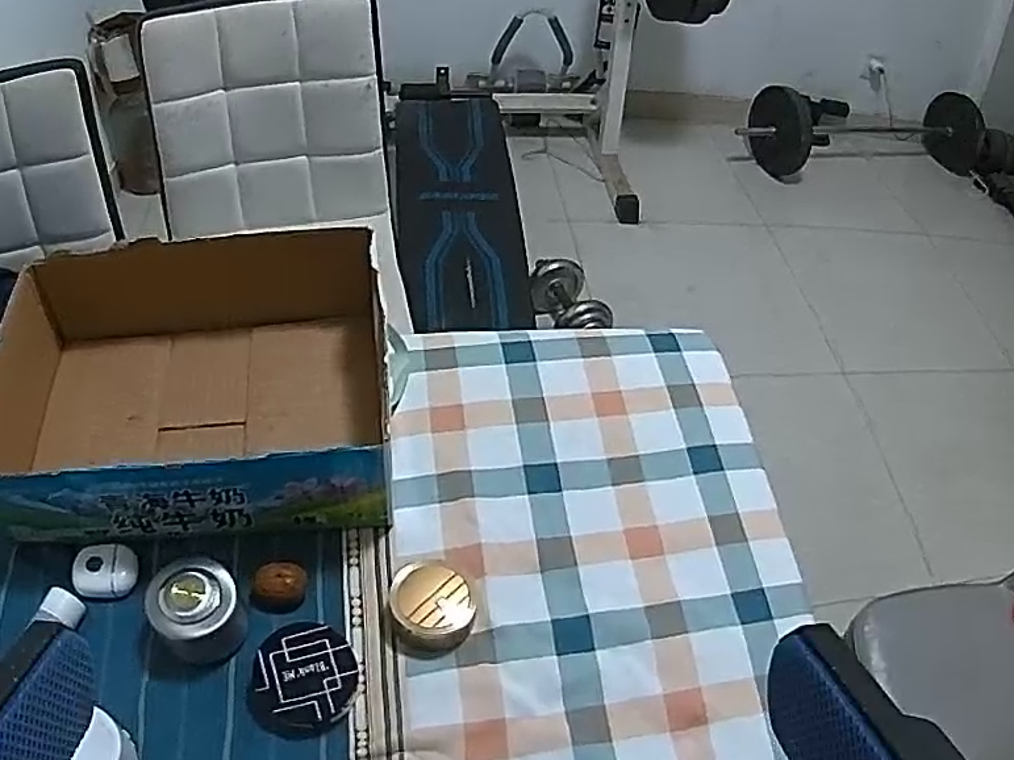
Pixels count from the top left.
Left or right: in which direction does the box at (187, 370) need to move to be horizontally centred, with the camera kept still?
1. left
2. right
2. right
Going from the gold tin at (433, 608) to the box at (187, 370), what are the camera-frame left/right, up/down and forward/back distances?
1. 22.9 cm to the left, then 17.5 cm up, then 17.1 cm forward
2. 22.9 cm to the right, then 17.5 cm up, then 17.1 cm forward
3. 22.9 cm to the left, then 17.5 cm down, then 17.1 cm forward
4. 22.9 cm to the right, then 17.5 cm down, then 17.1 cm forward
1. 22.9 cm to the left, then 17.5 cm up, then 17.1 cm forward
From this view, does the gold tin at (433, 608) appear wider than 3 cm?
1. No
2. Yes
2. Yes
